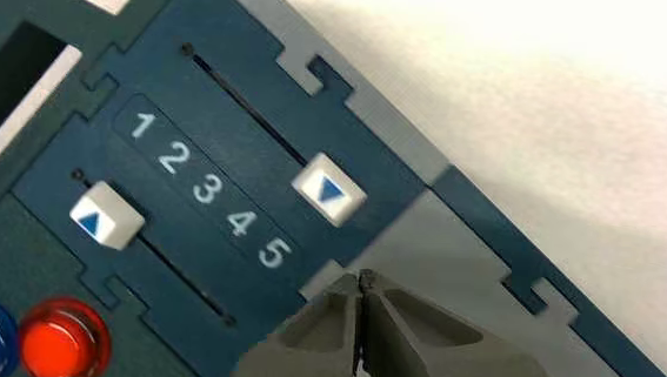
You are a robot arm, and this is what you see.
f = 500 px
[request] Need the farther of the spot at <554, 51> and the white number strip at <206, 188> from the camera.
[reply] spot at <554, 51>
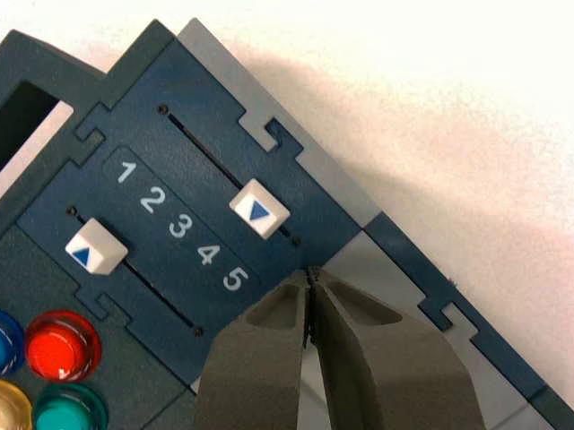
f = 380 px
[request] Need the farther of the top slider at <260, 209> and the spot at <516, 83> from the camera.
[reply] spot at <516, 83>
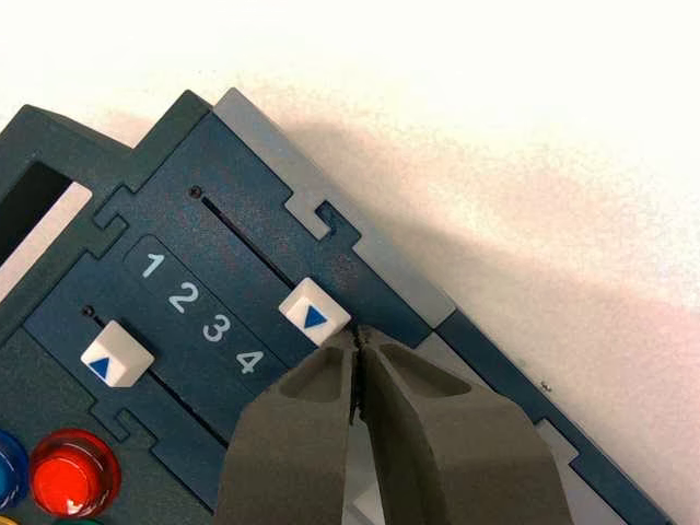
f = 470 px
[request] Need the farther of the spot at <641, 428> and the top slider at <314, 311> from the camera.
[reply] spot at <641, 428>
